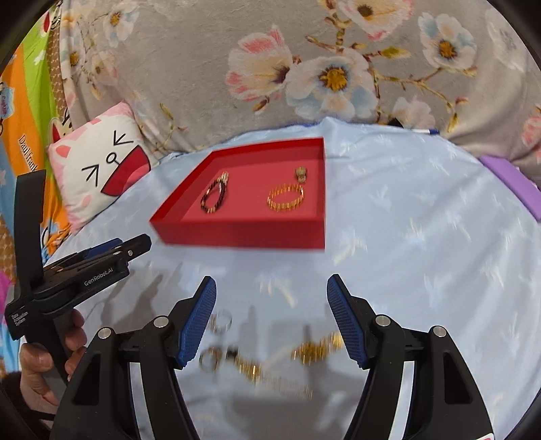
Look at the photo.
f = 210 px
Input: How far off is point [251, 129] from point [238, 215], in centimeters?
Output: around 34.1 centimeters
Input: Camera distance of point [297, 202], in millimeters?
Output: around 301 millimeters
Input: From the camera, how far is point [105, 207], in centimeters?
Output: around 48.1 centimeters
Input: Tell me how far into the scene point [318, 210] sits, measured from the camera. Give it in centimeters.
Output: around 28.5 centimeters
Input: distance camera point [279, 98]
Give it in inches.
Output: around 17.7 inches
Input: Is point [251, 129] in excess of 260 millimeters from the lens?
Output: yes
